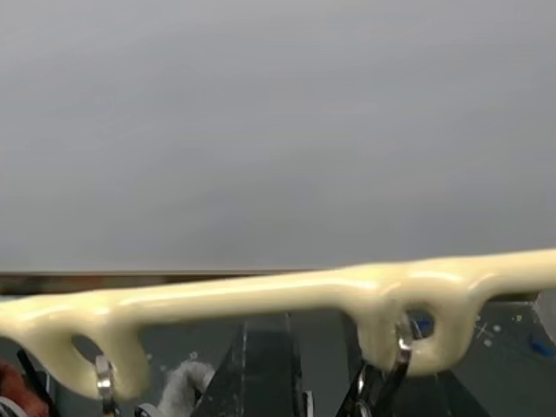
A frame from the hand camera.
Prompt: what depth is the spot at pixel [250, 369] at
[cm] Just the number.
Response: 7.2

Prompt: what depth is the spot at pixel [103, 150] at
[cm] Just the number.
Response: 82.5

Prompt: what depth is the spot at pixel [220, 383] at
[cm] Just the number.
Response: 7.1

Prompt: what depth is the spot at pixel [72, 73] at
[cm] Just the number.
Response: 75.9

